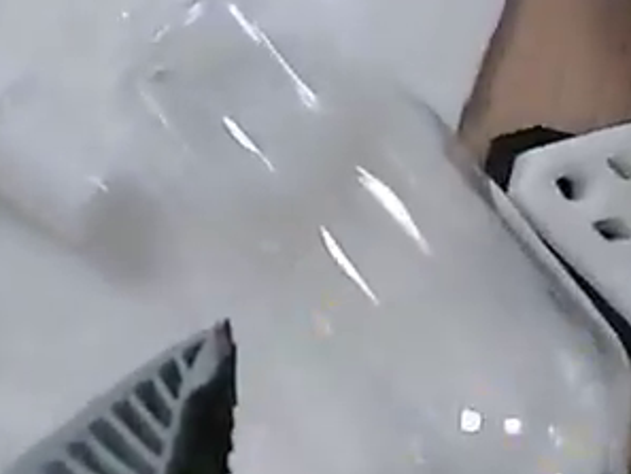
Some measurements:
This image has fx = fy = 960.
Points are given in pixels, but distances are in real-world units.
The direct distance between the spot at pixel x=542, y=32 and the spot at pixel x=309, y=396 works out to 7.8 centimeters.
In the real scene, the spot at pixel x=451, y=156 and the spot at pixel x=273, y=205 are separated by 3.4 centimeters, point to point.
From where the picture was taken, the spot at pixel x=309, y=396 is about 17.3 centimeters away.
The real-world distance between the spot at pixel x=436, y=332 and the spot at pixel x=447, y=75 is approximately 4.7 centimeters.
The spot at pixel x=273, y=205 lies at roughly 17.3 centimeters from the camera.
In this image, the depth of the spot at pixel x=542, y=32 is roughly 17.4 centimeters.
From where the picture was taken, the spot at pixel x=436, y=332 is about 17.3 centimeters away.
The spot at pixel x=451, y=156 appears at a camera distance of 17.4 centimeters.
